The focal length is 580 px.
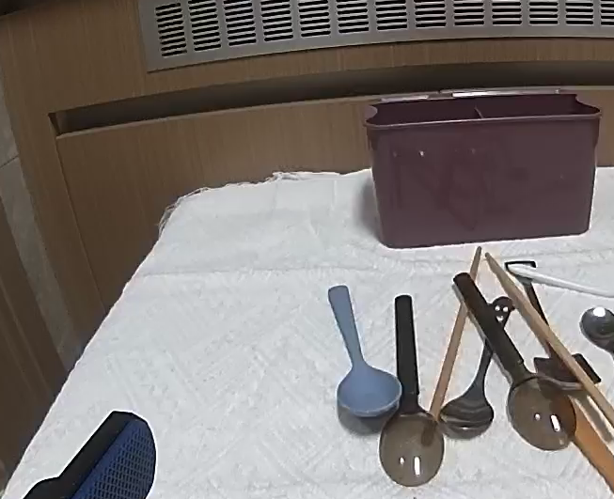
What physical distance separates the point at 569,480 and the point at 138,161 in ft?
1.800

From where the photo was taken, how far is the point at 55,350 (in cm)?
70.7

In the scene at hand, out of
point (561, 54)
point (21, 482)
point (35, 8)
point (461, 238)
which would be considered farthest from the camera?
point (35, 8)

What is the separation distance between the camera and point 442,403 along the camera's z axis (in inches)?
11.91

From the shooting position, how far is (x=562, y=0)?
0.489 m

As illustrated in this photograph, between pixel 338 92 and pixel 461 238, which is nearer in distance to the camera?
pixel 461 238

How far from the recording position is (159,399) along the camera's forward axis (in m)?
0.340

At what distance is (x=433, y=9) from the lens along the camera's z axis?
51.6 cm

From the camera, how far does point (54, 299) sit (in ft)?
2.359

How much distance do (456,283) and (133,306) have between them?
0.812 ft

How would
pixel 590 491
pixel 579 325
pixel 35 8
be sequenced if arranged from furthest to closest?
pixel 35 8, pixel 579 325, pixel 590 491

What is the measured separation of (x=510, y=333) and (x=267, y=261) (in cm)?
21.0

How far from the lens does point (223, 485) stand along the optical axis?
0.273 meters

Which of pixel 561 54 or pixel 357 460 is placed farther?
pixel 561 54

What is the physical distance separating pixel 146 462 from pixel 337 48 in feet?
1.657

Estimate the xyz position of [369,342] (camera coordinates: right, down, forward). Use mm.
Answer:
(39, 59, 364)

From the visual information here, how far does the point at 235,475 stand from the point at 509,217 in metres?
0.296

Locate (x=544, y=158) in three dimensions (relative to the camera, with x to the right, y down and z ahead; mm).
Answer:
(183, -71, 417)

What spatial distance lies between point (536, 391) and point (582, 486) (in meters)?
0.070

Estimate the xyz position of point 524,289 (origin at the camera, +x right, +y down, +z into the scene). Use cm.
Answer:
(15.2, 2.9, 38.7)

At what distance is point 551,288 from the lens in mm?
384

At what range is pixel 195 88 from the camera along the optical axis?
0.594 meters

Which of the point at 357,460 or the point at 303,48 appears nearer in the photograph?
the point at 357,460
